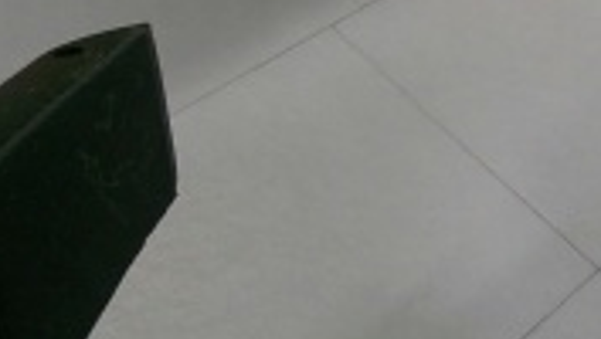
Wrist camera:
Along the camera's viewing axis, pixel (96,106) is 87 mm out.
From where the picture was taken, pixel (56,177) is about 80 mm away.
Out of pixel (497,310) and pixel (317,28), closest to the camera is pixel (497,310).
